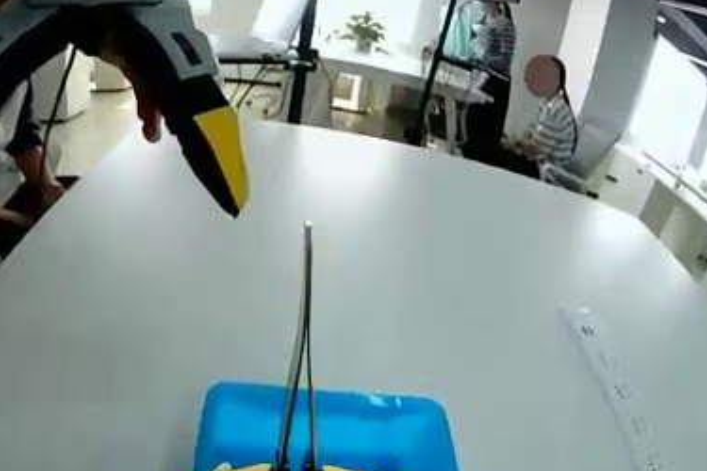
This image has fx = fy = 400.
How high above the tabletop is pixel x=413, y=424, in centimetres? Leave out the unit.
3.8

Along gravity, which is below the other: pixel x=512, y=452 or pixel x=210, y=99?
pixel x=512, y=452

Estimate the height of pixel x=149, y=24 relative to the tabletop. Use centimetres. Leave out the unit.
20.1

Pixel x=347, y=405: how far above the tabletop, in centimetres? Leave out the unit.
4.7

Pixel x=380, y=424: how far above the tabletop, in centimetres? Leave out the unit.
3.5

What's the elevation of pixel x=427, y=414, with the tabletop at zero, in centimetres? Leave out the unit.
4.6

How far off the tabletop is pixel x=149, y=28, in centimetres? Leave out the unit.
19.9

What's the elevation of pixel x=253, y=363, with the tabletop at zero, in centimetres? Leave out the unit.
0.0

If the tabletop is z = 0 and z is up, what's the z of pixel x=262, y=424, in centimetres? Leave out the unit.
3.0

